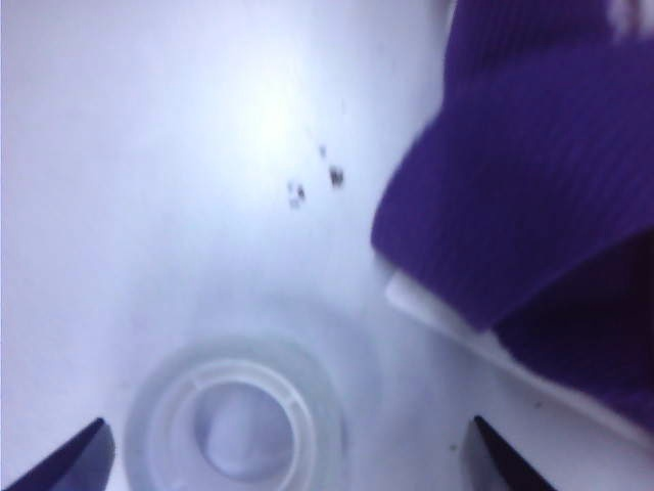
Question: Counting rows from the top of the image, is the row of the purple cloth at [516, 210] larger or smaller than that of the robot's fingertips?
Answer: smaller

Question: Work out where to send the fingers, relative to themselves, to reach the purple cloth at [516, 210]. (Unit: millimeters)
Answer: right by 36 mm / up by 50 mm / forward by 0 mm

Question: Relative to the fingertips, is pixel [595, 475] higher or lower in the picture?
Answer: lower

